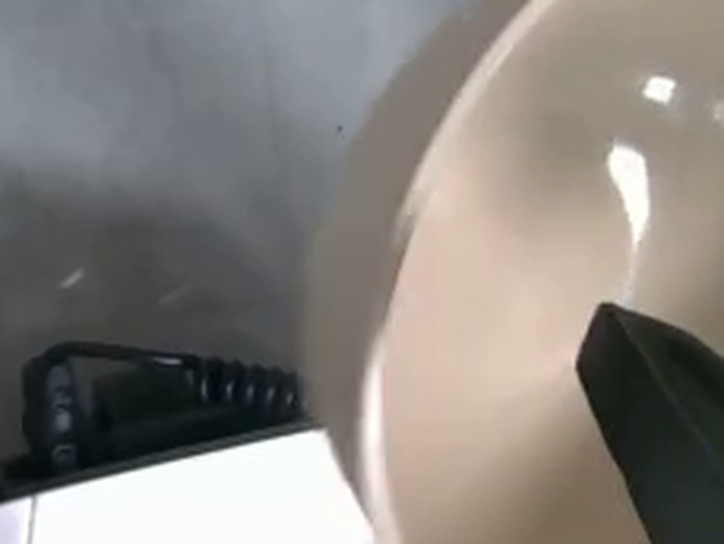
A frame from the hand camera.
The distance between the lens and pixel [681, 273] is twenty-two centimetres.
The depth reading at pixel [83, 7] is sixty-two centimetres.
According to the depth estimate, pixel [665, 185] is twenty-one centimetres from the camera.
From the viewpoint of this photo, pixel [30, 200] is sixty-one centimetres away.
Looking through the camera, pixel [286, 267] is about sixty-nine centimetres away.
